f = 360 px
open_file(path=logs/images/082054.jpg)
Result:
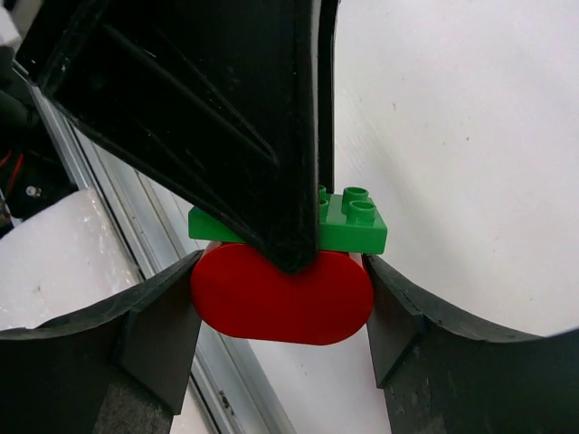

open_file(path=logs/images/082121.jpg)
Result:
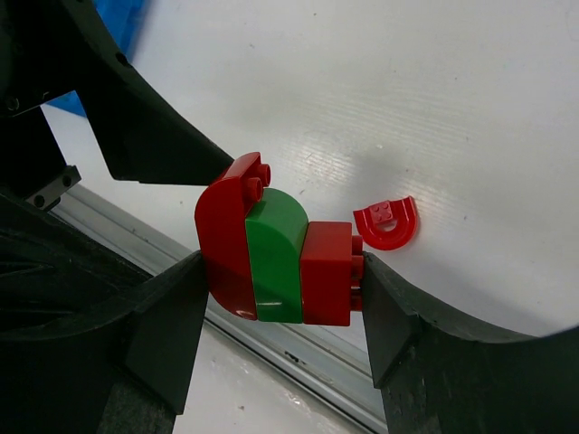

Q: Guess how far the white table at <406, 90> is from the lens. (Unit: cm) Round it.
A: 30cm.
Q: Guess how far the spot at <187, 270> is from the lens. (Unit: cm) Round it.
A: 12cm.
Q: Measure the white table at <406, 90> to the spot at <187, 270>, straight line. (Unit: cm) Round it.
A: 26cm.
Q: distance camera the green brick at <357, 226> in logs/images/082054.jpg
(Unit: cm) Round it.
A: 11cm.
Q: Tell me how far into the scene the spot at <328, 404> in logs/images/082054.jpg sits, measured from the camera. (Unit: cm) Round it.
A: 31cm.
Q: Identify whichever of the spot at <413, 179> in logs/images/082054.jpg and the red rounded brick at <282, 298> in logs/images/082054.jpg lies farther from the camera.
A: The spot at <413, 179> in logs/images/082054.jpg.
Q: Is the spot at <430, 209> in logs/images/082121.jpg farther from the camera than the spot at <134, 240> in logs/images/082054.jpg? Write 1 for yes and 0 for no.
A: 0
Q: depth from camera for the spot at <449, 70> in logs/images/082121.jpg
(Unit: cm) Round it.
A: 29cm.
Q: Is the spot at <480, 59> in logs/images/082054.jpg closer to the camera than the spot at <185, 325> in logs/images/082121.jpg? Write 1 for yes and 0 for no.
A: 0
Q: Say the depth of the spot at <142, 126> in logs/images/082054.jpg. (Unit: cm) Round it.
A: 9cm.
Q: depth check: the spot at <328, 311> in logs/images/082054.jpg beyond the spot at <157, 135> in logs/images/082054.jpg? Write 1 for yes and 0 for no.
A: 1
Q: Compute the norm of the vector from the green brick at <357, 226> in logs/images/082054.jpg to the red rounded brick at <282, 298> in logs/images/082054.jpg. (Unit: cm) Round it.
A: 4cm.
